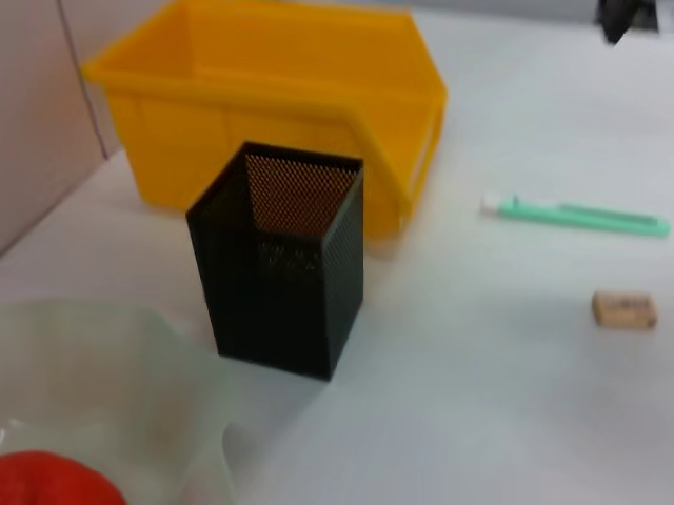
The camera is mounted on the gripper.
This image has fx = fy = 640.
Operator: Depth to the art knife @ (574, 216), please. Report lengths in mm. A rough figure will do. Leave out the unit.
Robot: 460
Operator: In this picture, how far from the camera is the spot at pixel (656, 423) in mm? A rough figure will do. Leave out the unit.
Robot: 341
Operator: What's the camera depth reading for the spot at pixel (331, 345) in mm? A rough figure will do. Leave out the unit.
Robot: 351
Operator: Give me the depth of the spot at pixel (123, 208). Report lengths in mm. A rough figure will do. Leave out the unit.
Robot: 498
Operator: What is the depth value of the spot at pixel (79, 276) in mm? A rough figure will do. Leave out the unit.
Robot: 441
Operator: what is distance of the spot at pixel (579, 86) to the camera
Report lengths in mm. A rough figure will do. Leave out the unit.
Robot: 616
